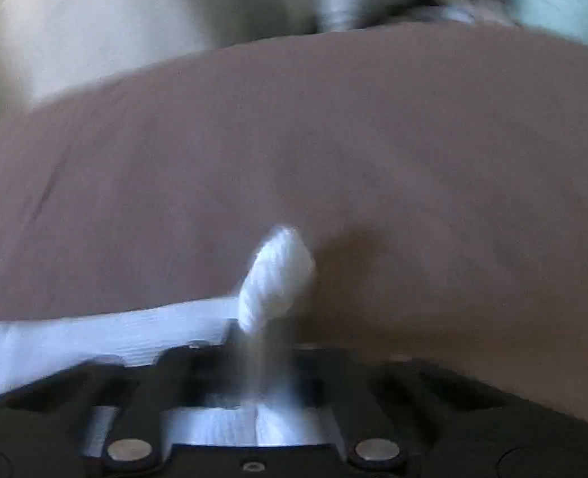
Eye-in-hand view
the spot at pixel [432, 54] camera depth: 28.3 cm
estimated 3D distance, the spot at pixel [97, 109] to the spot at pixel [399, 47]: 24.8 cm
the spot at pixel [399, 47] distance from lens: 29.8 cm
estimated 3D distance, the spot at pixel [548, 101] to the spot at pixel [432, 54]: 9.8 cm
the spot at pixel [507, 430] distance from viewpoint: 5.9 cm
